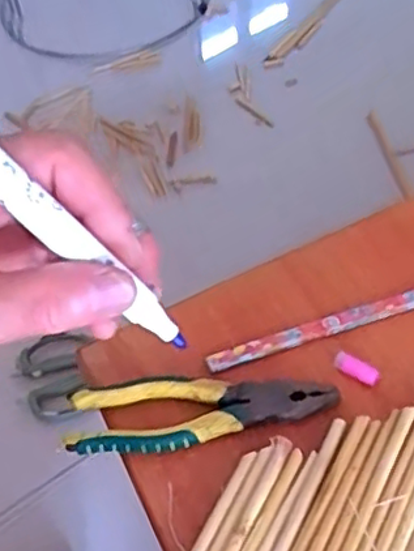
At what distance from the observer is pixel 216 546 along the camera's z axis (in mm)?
457

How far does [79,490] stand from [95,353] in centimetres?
22.5

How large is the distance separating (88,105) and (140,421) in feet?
2.198

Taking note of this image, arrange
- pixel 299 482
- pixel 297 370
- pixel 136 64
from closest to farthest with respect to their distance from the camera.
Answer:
pixel 299 482
pixel 297 370
pixel 136 64

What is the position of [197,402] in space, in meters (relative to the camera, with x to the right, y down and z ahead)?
(-0.006, 0.090, 0.526)

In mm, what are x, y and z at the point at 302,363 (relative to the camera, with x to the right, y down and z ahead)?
(71, 66, 551)

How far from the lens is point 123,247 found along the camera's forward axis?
235 millimetres

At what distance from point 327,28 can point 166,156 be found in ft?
1.114

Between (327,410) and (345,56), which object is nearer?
(327,410)

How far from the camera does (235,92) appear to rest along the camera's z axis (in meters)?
1.080

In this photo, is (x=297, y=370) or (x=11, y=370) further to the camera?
(x=11, y=370)

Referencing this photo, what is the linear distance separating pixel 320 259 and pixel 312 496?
0.197m

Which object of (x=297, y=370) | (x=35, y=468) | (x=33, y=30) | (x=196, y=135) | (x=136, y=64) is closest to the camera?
(x=297, y=370)

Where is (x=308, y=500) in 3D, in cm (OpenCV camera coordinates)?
(6.4, 14.2, 46.9)

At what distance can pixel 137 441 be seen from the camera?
0.511 m

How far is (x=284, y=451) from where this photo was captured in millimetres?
491

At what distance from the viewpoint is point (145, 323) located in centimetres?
24.4

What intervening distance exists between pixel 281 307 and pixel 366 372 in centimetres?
8.4

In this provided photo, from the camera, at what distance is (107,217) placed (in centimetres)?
23.3

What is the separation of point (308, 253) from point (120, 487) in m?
0.316

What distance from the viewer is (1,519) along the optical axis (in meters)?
0.737

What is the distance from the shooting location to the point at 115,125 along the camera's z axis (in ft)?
3.553
